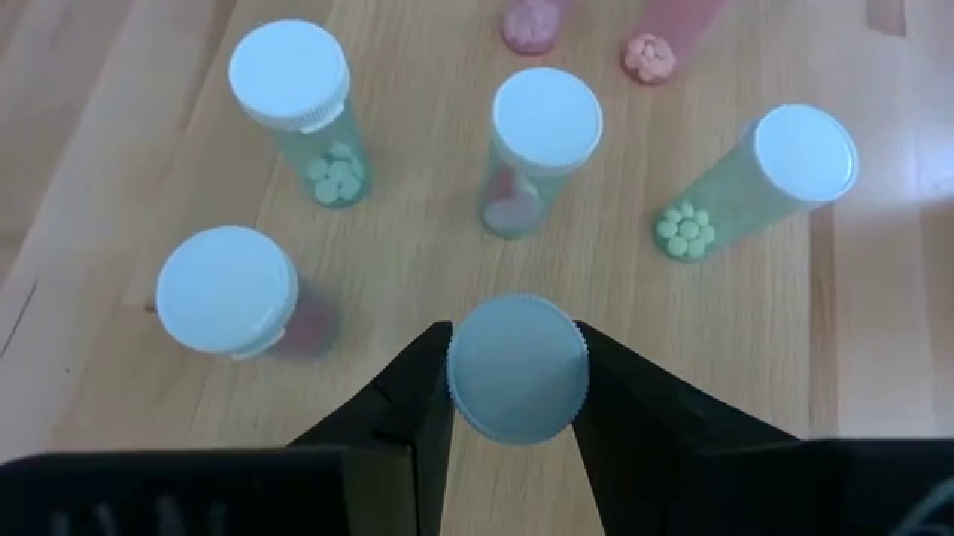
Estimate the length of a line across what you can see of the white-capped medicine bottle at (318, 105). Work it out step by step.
Actual size ≈ 2.1 cm
Edge pixels: (276, 137), (349, 83)
Size in pixels = √((349 - 276)² + (137 - 83)²) = 91 px
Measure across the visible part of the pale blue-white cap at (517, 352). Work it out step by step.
Actual size ≈ 2.7 cm
Edge pixels: (517, 295), (517, 442)
Size in pixels = 442 - 295 = 147 px
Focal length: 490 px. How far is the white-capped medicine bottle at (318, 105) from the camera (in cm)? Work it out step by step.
Depth = focal length × actual size / size in pixels = 490 × 2.1 / 91 = 11.3 cm
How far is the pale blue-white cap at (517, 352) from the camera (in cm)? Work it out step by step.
Depth = focal length × actual size / size in pixels = 490 × 2.7 / 147 = 9.0 cm
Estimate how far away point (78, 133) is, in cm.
21.2
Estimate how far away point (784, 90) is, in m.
0.192
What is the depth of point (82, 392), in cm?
18.5
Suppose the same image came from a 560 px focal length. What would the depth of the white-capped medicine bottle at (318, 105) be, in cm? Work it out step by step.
Depth = focal length × actual size / size in pixels = 560 × 2.1 / 91 = 12.9 cm
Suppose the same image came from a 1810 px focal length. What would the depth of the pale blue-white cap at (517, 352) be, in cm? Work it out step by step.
Depth = focal length × actual size / size in pixels = 1810 × 2.7 / 147 = 33.2 cm
